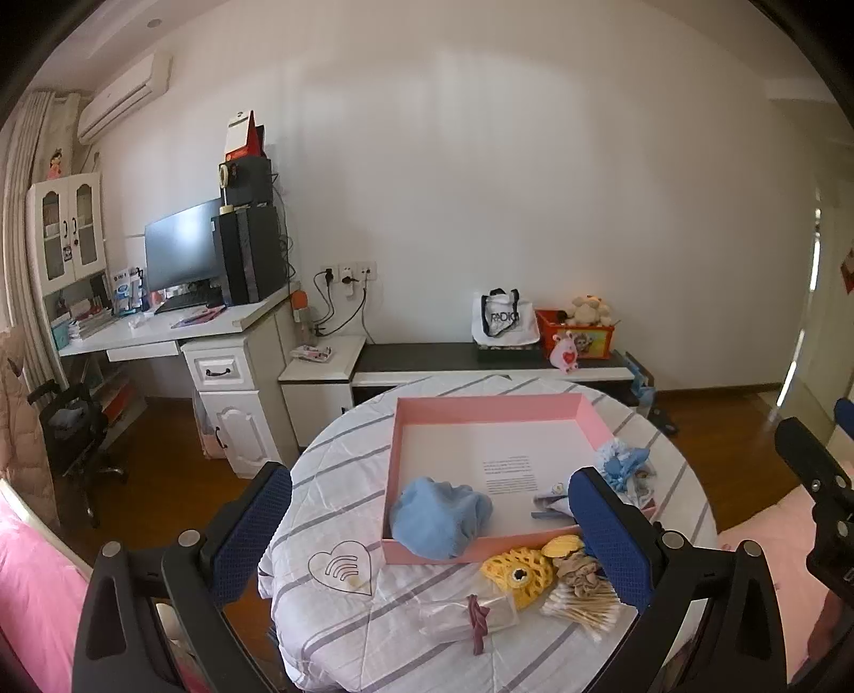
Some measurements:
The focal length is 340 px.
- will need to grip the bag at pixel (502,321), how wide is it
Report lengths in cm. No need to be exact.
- roughly 30 cm
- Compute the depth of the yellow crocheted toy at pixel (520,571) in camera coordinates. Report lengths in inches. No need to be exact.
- I'd say 11 in.
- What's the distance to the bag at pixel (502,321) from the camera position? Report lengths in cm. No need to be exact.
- The camera is 151 cm from the bag at pixel (502,321).
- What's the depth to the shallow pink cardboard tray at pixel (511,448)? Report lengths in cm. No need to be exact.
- That's 46 cm.
